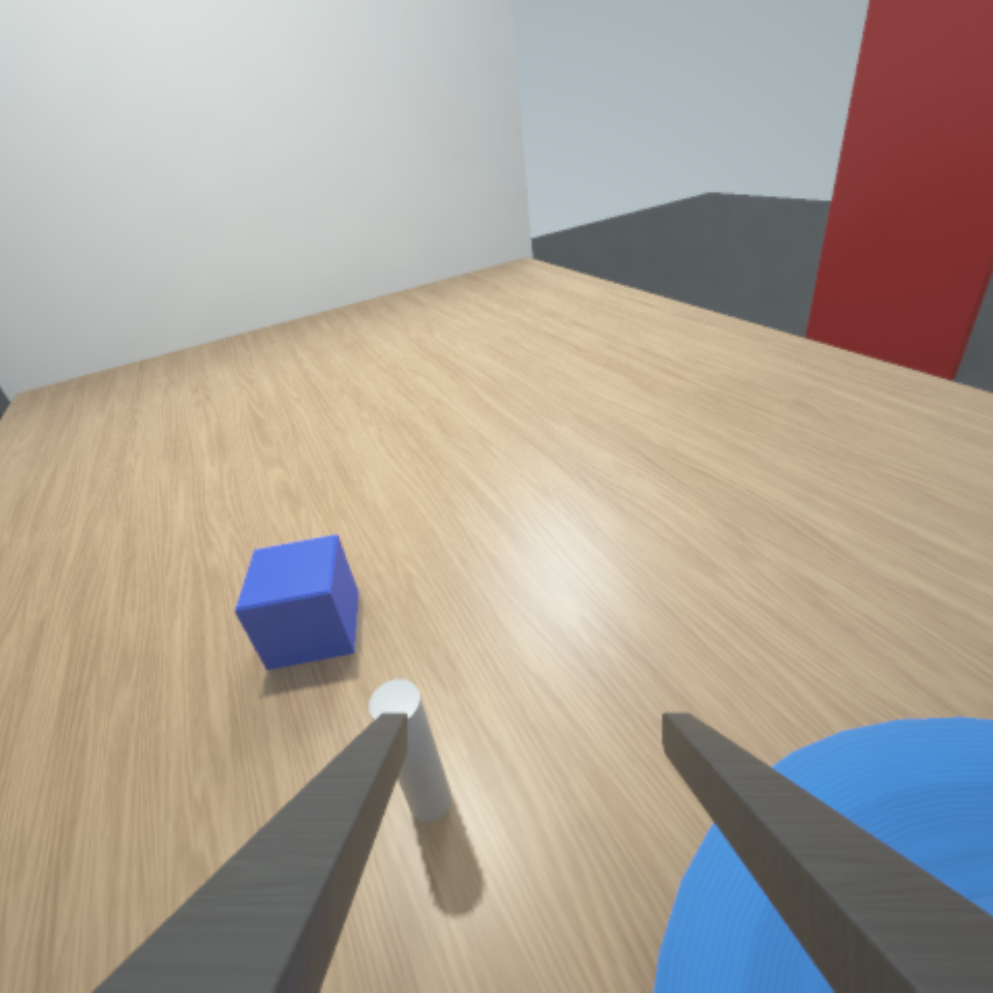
**Question:** In order to align with the block, should the arm translate left or right?
**Answer:** Left, that's it.

**Question:** Give the along-axis distance from the fingertip plane to pixel (553,671). Give it in cm.
**Answer:** Around 12.6 centimeters to go.

**Question:** Give the horizontal offset in the image from the fingertips to pixel (785,681). Give it in cm.
**Answer:** Looks like 11.9 centimeters to the right.

**Question:** Compared with the jaws, is the cylinder on the left or the right?
**Answer:** Pretty sure it's left.

**Question:** I'd like the distance from the camera to the block. Give it in cm.
**Answer:** About 27.8 centimeters from the camera.

**Question:** What planar nudge makes the fingers point straight at pixel (985,437)? Give it in cm.
**Answer:** It needs 31.5 centimeters to the right and 11.0 centimeters up.

**Question:** Left/right offset of pixel (553,671) with respect to the end effector? Give it in cm.
**Answer:** I'd say 1.8 centimeters to the right.

